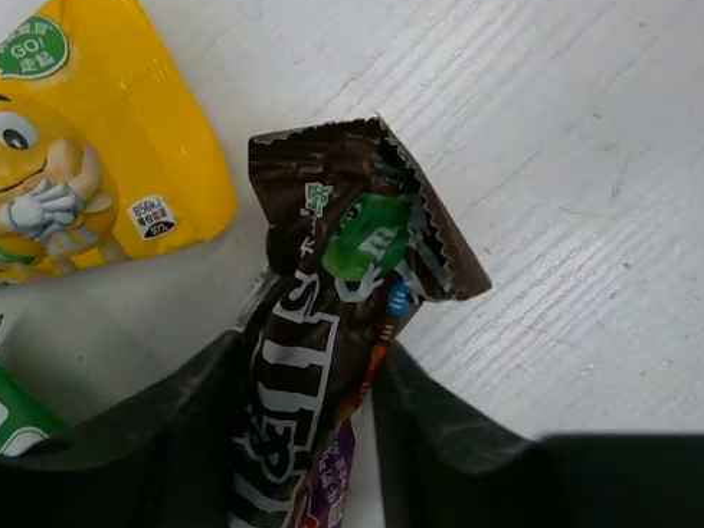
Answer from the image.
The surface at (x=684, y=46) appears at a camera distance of 0.149 m.
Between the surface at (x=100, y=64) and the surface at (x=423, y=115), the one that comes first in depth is the surface at (x=100, y=64).
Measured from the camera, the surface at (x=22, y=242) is 0.114 m away.
